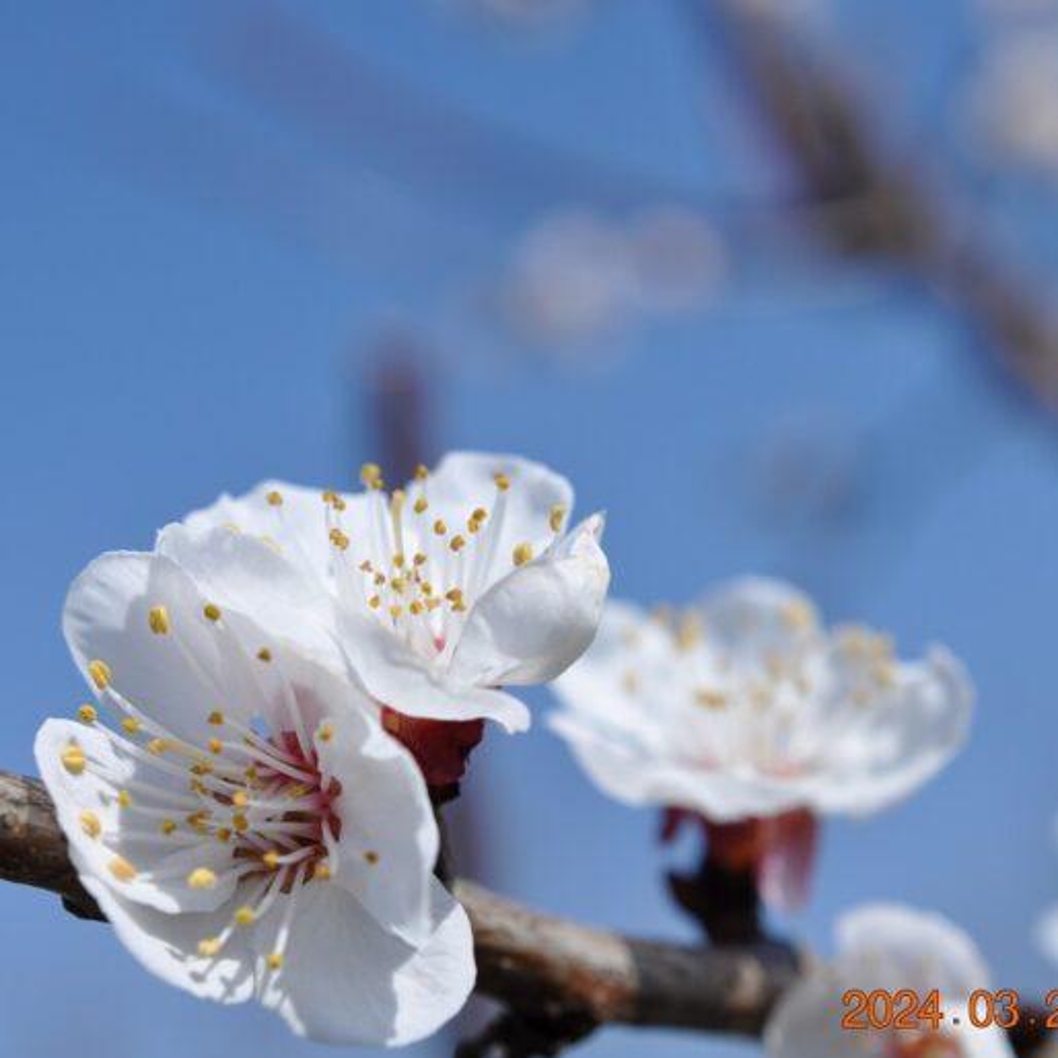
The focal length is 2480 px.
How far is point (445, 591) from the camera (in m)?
0.128
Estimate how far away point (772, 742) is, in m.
0.157
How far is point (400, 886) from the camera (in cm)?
11.2
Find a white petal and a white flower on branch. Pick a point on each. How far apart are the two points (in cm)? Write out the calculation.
White petal: pixel (383, 826), depth ≈ 11.3 cm
White flower on branch: pixel (250, 814), depth ≈ 11.9 cm
Gap in the image plane ≈ 0.6 cm
Depth gap = 11.9 - 11.3 = 0.6 cm
Distance = √(gap in the image plane² + depth gap²) = √(0.6² + 0.6²) = 0.8 cm
